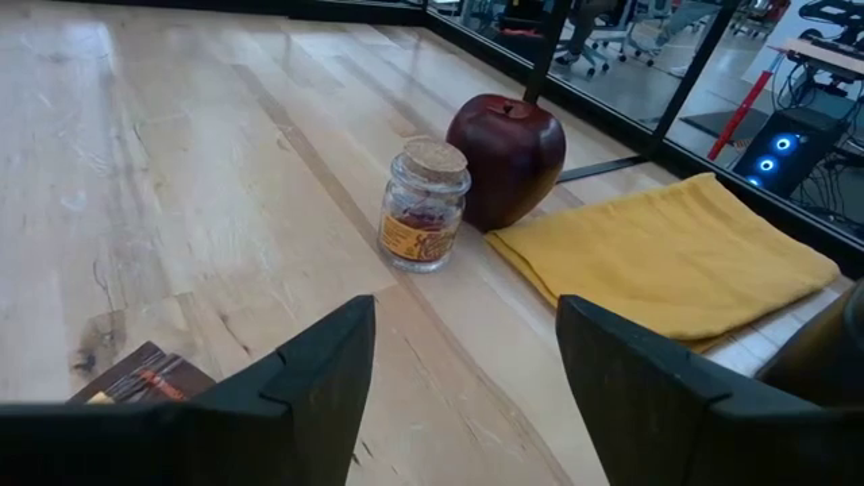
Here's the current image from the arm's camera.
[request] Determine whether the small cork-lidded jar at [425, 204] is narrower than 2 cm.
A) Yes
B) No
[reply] B
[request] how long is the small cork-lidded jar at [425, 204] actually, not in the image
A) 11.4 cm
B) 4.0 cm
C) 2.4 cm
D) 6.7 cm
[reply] D
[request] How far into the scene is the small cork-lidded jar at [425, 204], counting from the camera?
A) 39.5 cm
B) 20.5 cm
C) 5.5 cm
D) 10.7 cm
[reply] B
